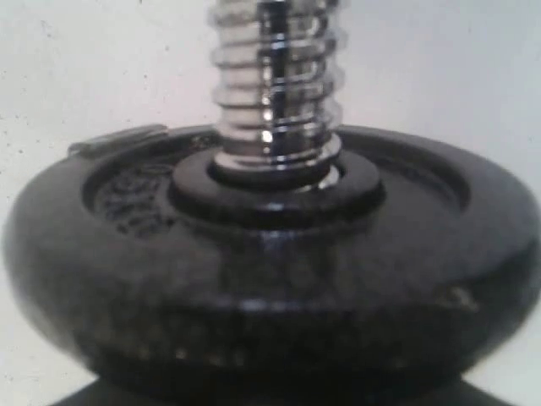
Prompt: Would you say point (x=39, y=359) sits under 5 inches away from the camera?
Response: no

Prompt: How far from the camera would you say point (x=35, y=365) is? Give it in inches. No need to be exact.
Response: 7

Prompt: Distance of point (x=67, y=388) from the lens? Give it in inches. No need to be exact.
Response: 7

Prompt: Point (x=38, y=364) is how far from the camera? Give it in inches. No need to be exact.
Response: 7

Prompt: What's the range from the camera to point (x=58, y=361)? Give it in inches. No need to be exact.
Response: 7

